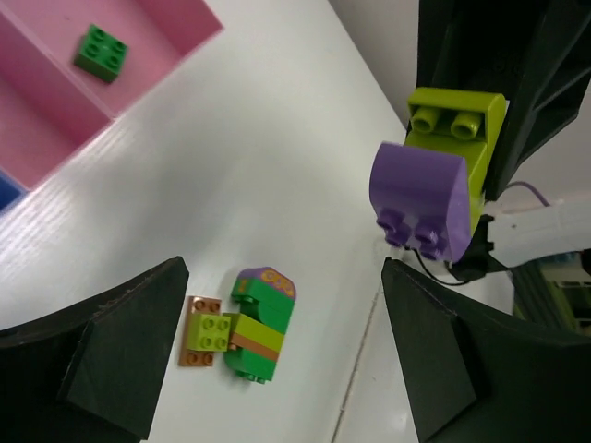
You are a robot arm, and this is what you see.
Question: Where is the purple brick at (419, 197) left-right relative to the gripper fingers, and how far (cm)?
Answer: 4.9 centimetres right, roughly.

Question: How far forward along the approach axis does the purple brick at (419, 197) sit relative to the gripper's fingertips (cm)?
Answer: The purple brick at (419, 197): 0.6 centimetres.

Question: Is the green brick at (102, 53) still farther away than 40 centimetres along the line the tool tip is pointing? Yes or no?
Answer: No.

Question: Exercise: find the lateral displacement from the fingertips to the green brick at (102, 53). (in cm)
Answer: 15.6 centimetres left, more or less.

Question: Quick check: fingertips to the lime-green lego at (208, 334), along the approach axis, how far (cm)?
Answer: I'd say 5.0 centimetres.

Question: Is the lime-green lego at (208, 334) to your left, gripper-wise? Yes or no?
Answer: Yes.

